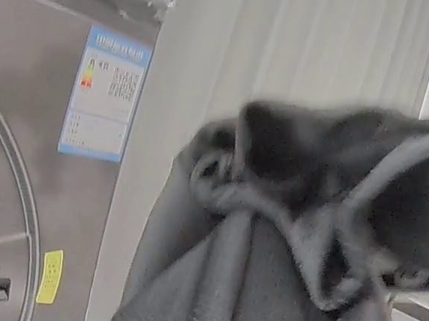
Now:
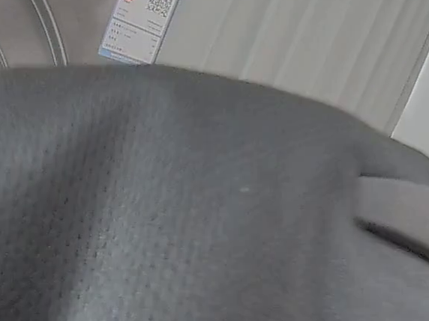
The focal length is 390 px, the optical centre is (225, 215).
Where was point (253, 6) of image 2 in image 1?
[241, 71]
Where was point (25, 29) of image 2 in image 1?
out of view
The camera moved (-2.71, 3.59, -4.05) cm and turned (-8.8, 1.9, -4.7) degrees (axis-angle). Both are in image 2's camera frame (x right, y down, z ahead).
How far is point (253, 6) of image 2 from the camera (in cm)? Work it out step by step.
In image 1: (241, 71)
Lens distortion: too large to triangulate
Depth by eye ≈ 100.3 cm
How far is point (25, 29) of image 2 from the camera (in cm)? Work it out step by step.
In image 1: out of view, so can't triangulate
Depth by eye ≈ 28.4 cm
